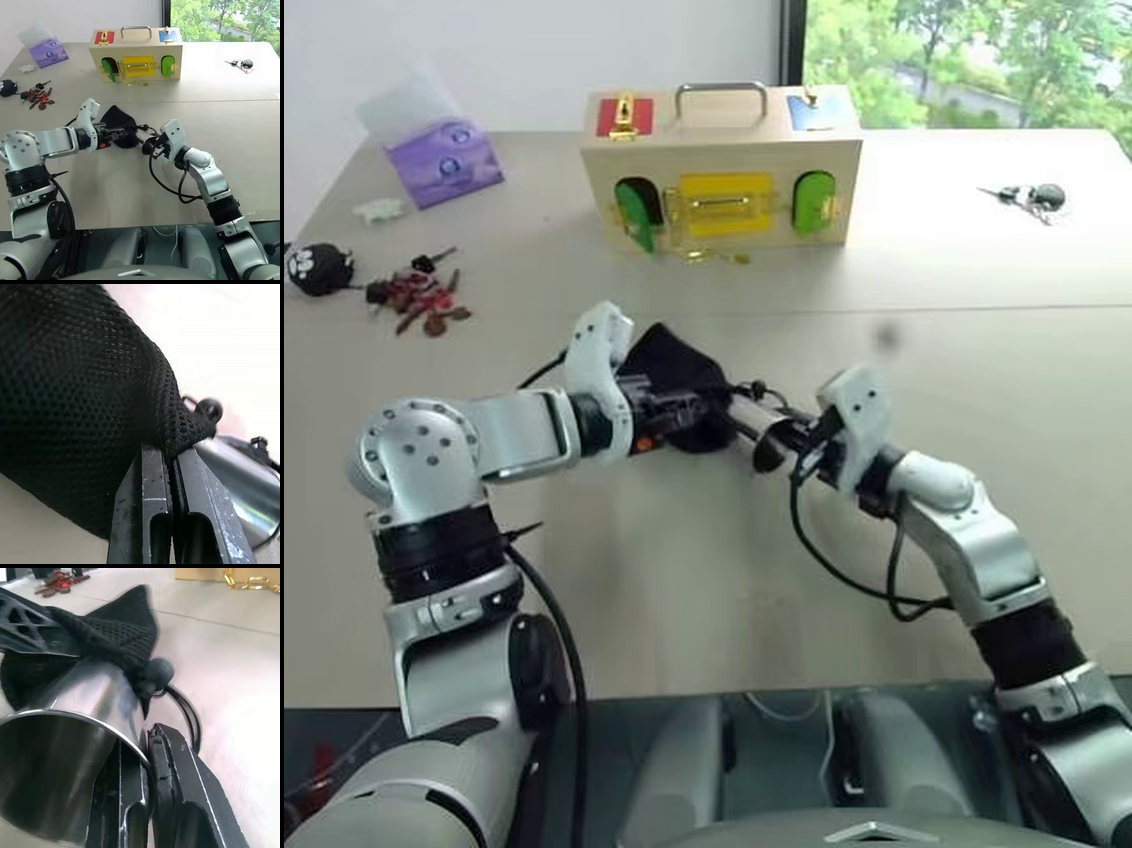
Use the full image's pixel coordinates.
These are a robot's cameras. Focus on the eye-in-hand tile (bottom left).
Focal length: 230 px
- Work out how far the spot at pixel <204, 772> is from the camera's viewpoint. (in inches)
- 2.6 inches
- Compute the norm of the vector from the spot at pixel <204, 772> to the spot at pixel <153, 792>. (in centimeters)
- 1.5 centimeters
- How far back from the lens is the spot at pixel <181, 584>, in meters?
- 0.343 meters
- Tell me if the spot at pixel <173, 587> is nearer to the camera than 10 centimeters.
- no
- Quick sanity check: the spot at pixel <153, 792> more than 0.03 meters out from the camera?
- yes
